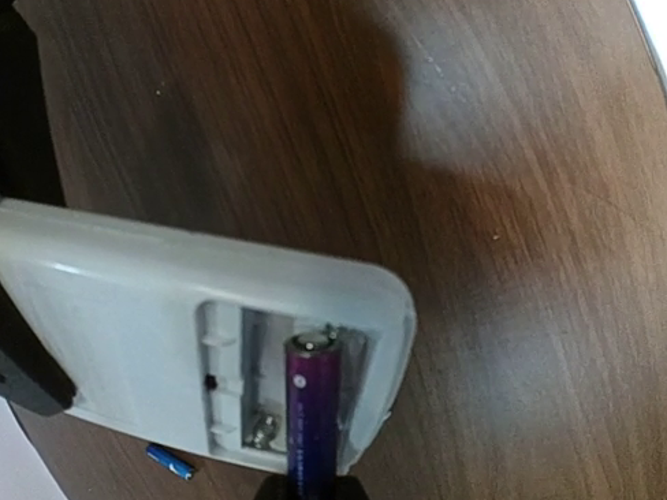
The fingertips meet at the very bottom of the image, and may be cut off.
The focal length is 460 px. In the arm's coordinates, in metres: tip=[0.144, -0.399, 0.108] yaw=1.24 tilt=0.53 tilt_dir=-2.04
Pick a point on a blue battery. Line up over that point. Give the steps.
Blue battery: at (183, 470)
Going straight down, the gripper lands at: (312, 494)
Offset right in the image ≈ -0.159 m
Offset up in the image ≈ -0.169 m, after correcting for the viewing angle (in raw pixels, the point is above the landing spot)
Image right, in the arm's axes = (cos(yaw), sin(yaw)) = (cos(1.24), sin(1.24)) = (0.325, 0.946)
Image up, in the arm's axes = (-sin(yaw), cos(yaw)) = (-0.946, 0.325)
Move = offset right × image right + offset up × image up = -0.159 × (0.325, 0.946) + (-0.169) × (-0.946, 0.325) = (0.108, -0.205) m
Goal = tip + move = (0.144, -0.399) + (0.108, -0.205) = (0.252, -0.604) m
Length of the move = √(0.108² + (-0.205)²) = 0.232 m
Already lined up (within 0.02 m)? 0.232 ≥ 0.02, so no
